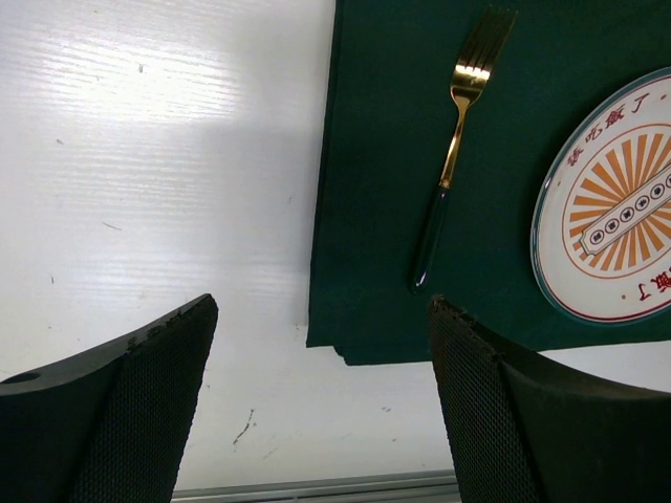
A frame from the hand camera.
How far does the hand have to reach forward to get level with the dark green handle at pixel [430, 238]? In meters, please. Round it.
0.12 meters
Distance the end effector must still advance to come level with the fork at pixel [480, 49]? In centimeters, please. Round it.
18 centimeters
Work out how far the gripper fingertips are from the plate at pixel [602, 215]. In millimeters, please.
277 millimeters
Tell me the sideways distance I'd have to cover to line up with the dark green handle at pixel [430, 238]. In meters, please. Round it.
0.07 meters to the right
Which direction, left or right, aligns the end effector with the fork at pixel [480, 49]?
right
